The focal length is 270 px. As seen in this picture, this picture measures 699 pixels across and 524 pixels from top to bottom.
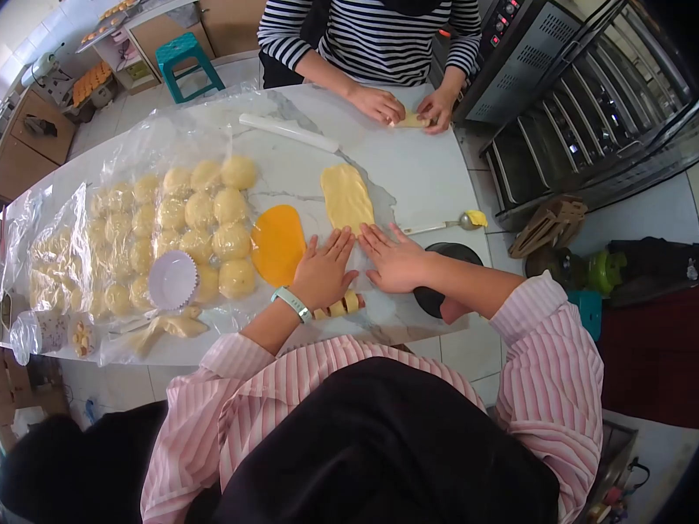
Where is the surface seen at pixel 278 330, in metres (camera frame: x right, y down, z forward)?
(-0.097, 0.094, 0.355)

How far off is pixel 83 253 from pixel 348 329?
1.961 feet

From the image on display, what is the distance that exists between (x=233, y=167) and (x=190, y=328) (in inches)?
12.47

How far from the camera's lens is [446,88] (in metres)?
0.498

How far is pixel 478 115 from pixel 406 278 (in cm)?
144.2

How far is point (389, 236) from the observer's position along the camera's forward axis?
1.545 ft

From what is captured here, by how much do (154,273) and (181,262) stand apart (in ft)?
0.216

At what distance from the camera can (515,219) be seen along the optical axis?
125.0 centimetres

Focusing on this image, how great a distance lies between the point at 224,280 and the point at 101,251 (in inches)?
12.46

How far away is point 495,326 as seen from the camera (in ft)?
1.040

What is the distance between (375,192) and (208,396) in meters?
0.433

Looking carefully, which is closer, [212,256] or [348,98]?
[212,256]

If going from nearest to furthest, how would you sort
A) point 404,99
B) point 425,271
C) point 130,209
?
1. point 425,271
2. point 130,209
3. point 404,99

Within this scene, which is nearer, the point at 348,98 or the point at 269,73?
the point at 348,98

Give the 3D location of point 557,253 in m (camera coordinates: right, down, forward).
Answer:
(1.199, -0.056, 1.204)

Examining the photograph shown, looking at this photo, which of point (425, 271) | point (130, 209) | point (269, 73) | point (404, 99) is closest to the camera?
point (425, 271)

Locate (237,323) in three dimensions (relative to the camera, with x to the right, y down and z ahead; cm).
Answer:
(-20.0, 11.1, 44.9)

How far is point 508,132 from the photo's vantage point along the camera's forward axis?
3.753 feet

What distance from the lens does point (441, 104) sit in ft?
1.604

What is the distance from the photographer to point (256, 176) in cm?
49.2

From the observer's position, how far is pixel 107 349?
348 millimetres

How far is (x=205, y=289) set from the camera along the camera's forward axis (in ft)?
1.383
